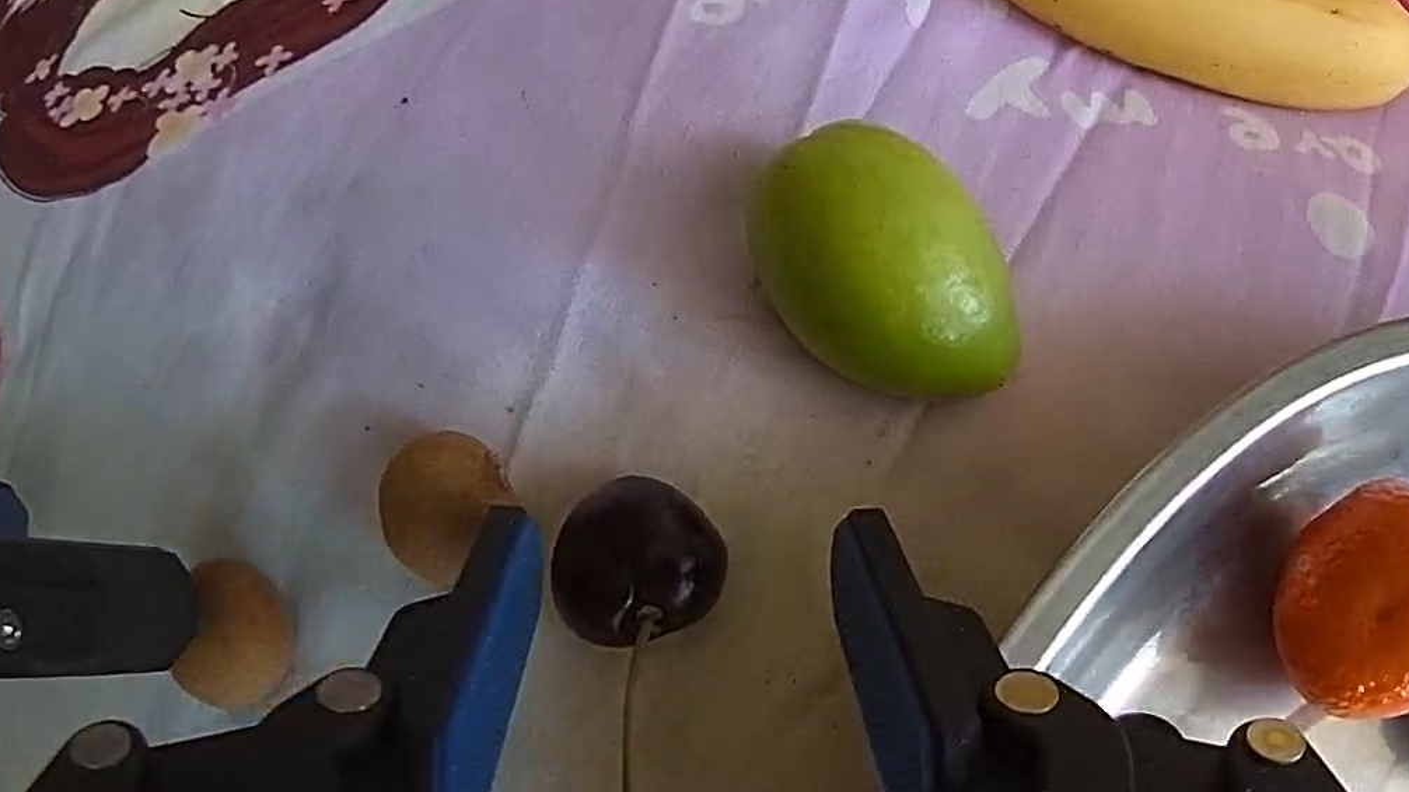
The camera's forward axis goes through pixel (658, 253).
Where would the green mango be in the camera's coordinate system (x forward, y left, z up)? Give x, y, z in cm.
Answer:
(13.2, -3.2, 0.6)
